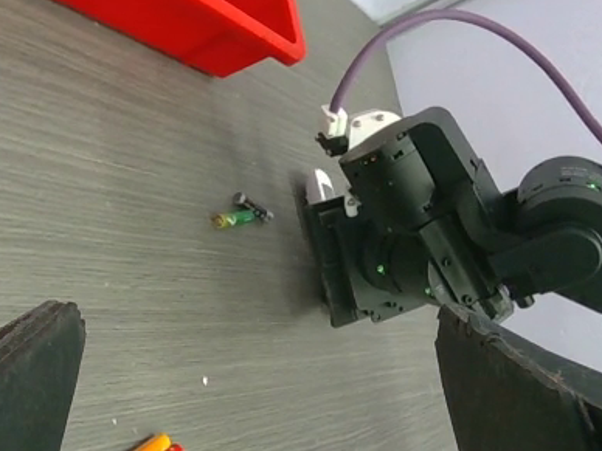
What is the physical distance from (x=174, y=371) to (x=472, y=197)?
0.21 metres

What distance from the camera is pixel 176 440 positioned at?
14.14 inches

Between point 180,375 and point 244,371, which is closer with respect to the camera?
point 180,375

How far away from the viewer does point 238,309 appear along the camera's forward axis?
0.45 meters

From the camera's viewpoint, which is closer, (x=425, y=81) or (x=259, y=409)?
(x=259, y=409)

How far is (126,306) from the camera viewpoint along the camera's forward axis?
359 millimetres

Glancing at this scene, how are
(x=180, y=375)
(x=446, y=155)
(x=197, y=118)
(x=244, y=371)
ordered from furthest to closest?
(x=197, y=118)
(x=244, y=371)
(x=180, y=375)
(x=446, y=155)

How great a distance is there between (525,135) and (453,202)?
1.862 feet

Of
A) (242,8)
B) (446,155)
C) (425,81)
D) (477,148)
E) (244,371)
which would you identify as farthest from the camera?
(425,81)

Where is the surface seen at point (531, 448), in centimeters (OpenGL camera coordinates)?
(3.7, -3.6, -9.8)

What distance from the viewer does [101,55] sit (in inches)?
16.00

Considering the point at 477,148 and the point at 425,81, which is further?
the point at 425,81

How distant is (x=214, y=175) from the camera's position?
0.47 metres

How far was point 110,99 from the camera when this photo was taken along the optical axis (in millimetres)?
401

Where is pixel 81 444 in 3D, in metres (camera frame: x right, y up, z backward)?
(-0.113, -0.113, -0.305)

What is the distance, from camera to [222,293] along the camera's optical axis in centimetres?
43.9

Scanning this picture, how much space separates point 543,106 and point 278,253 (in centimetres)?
53.0

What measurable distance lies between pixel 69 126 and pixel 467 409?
30.9 cm

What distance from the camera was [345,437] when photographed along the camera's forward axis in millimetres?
519

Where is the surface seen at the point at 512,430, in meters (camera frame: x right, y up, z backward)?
(0.036, -0.035, -0.105)

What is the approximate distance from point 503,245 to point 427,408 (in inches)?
15.57

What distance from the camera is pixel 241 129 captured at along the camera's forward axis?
1.729 ft

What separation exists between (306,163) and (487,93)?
419 millimetres
